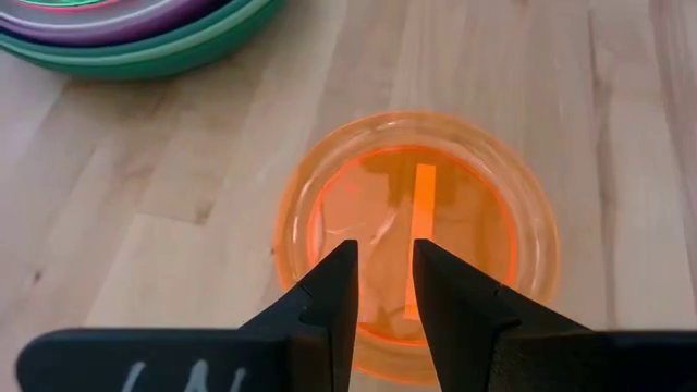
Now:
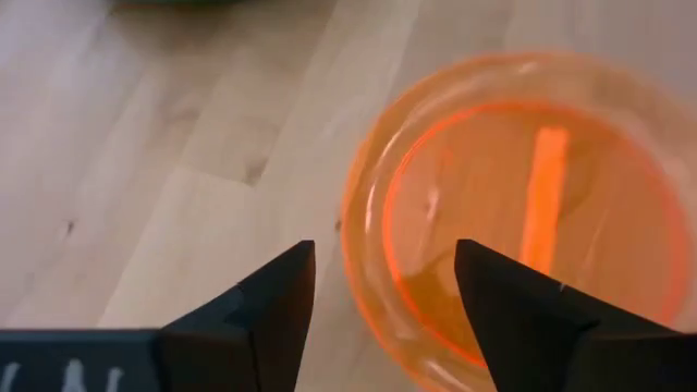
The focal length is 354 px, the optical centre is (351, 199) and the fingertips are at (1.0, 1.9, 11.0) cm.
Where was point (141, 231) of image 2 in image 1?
[105, 272]
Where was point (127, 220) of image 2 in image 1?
[92, 264]
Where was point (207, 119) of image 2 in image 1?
[161, 173]
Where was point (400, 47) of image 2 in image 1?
[313, 107]
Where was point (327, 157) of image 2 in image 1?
[261, 197]
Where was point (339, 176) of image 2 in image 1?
[271, 212]
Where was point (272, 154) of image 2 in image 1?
[217, 198]
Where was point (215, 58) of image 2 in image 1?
[164, 124]
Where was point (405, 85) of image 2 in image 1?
[318, 137]
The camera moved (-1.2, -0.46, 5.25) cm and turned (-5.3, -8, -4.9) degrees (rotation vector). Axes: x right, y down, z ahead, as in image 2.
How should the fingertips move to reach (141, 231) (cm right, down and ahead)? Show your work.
Same point in image 1: (105, 272)
Lens distortion: small
Without the rotation = (105, 272) rotated by (5.3, 8, 4.9) degrees = (171, 217)
Parallax in x = 171 − 141 = 30 px
Pixels from centre = 171 − 351 = -180 px
Depth = (focal length × move right − pixels from centre × move ahead) ÷ parallax = (354 × (-1.2) − (-180) × 5.25) ÷ 30 = (-424.8 − (-945)) ÷ 30 = 520.2 ÷ 30 = 17.3 cm
Right of the camera = (x − centre x) × depth ÷ focal length = (141 − 351) × 17.3 ÷ 354 = -10.3 cm
Down from the camera = (y − centre y) × depth ÷ focal length = (231 − 199) × 17.3 ÷ 354 = 1.6 cm
Offset = (right, down, depth) − fingertips = (-10.3, 1.6, 17.3) − (1.0, 1.9, 11.0) = (-11.3, -0.3, 6.3) cm
Is that point where the fingertips would close? no
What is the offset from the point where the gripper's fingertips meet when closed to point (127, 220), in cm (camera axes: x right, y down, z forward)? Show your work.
Same point in image 1: (92, 264)
Lens distortion: small
Without the rotation = (92, 264) rotated by (5.3, 8, 4.9) degrees = (160, 208)
Parallax in x = 160 − 127 = 33 px
Pixels from centre = 160 − 351 = -191 px
Depth = (focal length × move right − pixels from centre × move ahead) ÷ parallax = (354 × (-1.2) − (-191) × 5.25) ÷ 33 = (-424.8 − (-1002.75)) ÷ 33 = 577.95 ÷ 33 = 17.5 cm
Right of the camera = (x − centre x) × depth ÷ focal length = (127 − 351) × 17.5 ÷ 354 = -11.1 cm
Down from the camera = (y − centre y) × depth ÷ focal length = (220 − 199) × 17.5 ÷ 354 = 1.0 cm
Offset = (right, down, depth) − fingertips = (-11.1, 1.0, 17.5) − (1.0, 1.9, 11.0) = (-12.1, -0.9, 6.5) cm
Is that point where the fingertips would close? no
